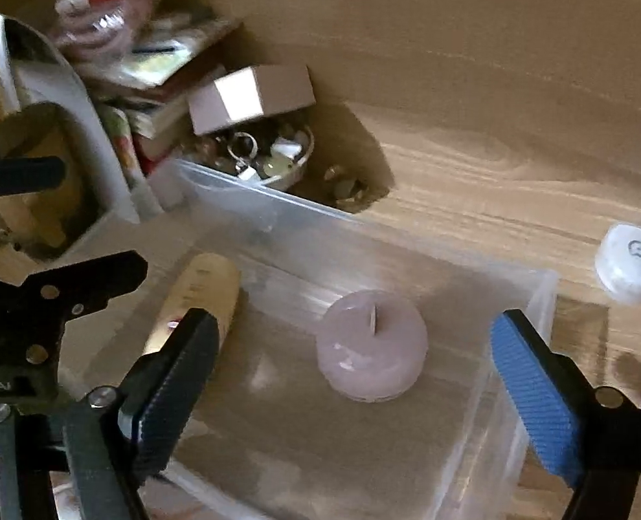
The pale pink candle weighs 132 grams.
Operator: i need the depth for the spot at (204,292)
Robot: approx. 24.4 centimeters
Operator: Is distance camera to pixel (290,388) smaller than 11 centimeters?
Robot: no
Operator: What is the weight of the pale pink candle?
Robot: 132 grams
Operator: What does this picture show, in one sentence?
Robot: It shows a pale pink candle and a tan object in a clear plastic bin, with black gripper parts around it and assorted clutter behind.
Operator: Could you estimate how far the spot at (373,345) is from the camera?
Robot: approx. 20.0 centimeters
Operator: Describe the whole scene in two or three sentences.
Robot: A clear plastic bin sits on a wood-grain surface, with a round pale pink candle and a tan, elongated object inside it. Behind it are a small box resting on a bowl of small items and a pile of packets and other clutter. Black gripper parts, one with a blue textured pad, reach in from the lower edges.
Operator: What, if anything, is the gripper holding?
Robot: Nothing
